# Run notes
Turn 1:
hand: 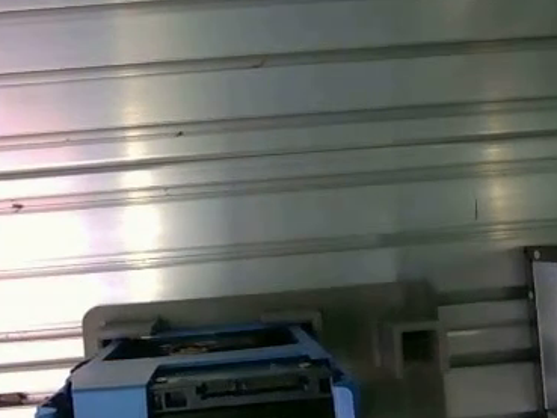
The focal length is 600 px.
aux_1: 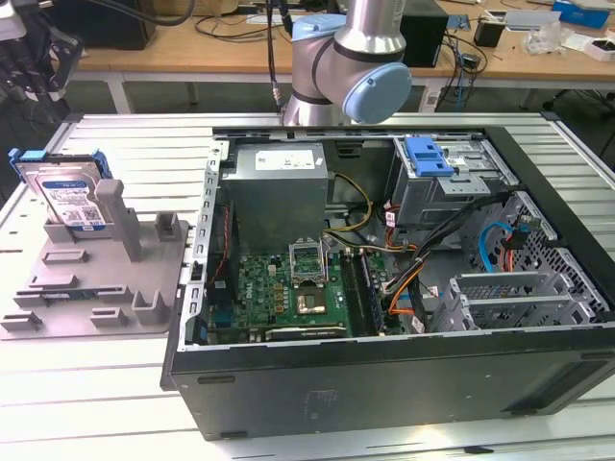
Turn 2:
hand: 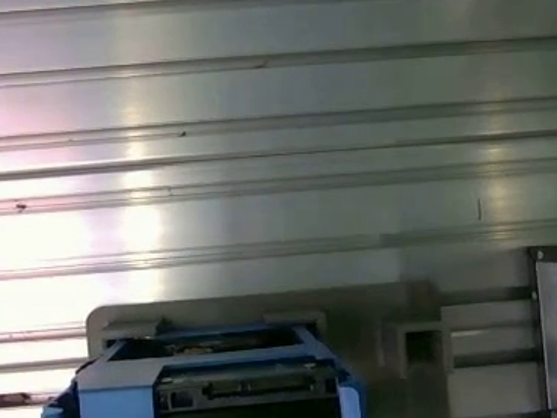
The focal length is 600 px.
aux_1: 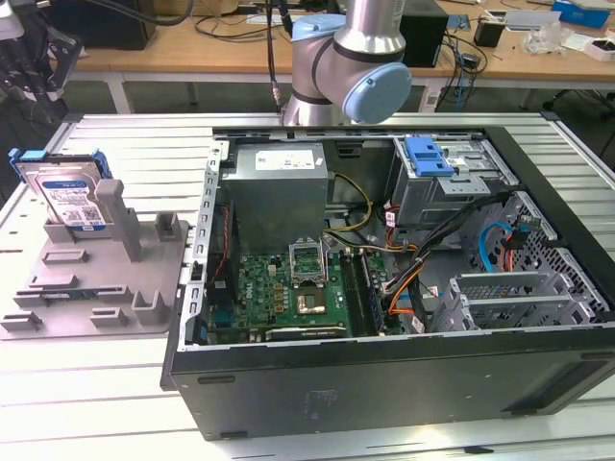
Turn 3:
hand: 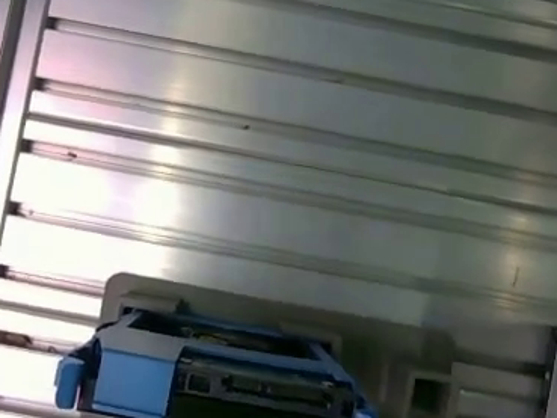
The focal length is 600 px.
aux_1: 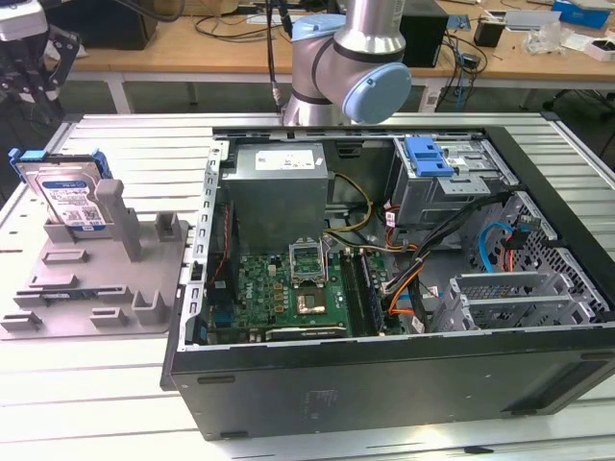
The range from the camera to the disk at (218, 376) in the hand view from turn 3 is 21.6 centimetres.
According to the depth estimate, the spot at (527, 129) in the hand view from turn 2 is 39.5 centimetres from the camera.
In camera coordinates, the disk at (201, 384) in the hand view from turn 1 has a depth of 21.7 centimetres.
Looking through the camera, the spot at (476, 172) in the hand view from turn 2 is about 39.0 centimetres away.
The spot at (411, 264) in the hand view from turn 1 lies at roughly 38.3 centimetres from the camera.
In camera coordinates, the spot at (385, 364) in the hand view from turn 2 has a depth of 36.9 centimetres.
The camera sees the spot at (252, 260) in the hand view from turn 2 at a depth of 37.5 centimetres.
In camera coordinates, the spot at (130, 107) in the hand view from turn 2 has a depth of 37.4 centimetres.
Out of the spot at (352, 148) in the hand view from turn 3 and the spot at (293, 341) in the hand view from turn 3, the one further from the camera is the spot at (352, 148) in the hand view from turn 3.
